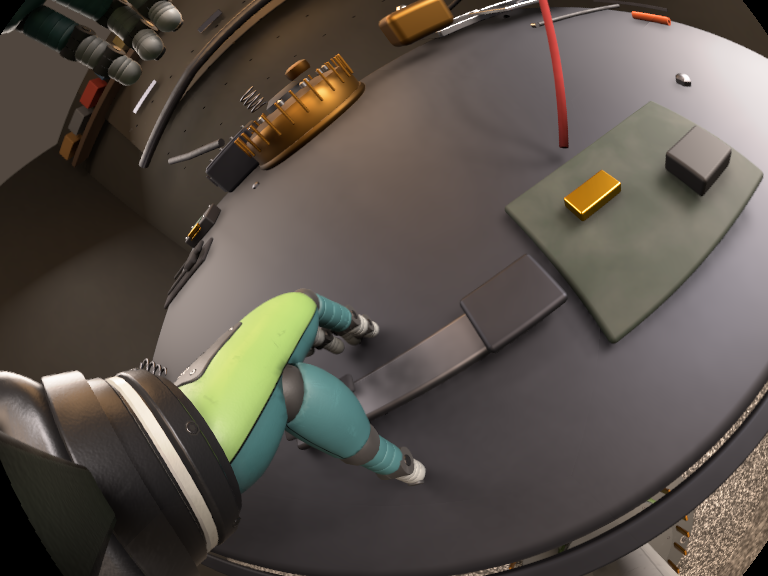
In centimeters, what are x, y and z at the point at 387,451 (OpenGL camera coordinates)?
(0.2, -7.9, -11.8)

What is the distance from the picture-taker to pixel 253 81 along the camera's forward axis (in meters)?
1.321

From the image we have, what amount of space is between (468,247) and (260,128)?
33.85 inches

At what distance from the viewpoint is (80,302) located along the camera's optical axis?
3.223 feet

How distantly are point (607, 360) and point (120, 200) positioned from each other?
9.405ft

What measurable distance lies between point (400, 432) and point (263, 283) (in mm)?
314

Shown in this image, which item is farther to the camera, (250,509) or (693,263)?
(250,509)

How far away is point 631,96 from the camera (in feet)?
0.598

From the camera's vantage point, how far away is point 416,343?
200mm

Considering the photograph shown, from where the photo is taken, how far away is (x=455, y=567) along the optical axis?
100 millimetres

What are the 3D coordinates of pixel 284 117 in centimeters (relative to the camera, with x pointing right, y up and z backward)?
(-29.2, 50.1, -67.2)

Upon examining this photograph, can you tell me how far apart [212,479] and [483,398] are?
0.490ft

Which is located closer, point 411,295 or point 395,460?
point 395,460

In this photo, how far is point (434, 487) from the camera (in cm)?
13.7

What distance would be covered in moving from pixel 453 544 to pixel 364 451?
93mm

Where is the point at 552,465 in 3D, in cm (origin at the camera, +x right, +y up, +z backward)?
(9.1, -9.6, -10.9)

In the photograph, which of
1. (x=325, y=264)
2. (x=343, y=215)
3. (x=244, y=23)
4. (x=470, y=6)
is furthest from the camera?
(x=470, y=6)

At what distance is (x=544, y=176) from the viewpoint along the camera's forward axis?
20.8 centimetres

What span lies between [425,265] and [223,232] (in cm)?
77.5

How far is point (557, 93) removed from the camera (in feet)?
0.596

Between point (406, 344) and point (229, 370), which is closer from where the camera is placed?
point (229, 370)

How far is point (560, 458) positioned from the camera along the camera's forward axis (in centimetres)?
10.9

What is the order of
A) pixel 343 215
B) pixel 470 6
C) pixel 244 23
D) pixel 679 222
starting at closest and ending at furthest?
pixel 679 222, pixel 343 215, pixel 244 23, pixel 470 6
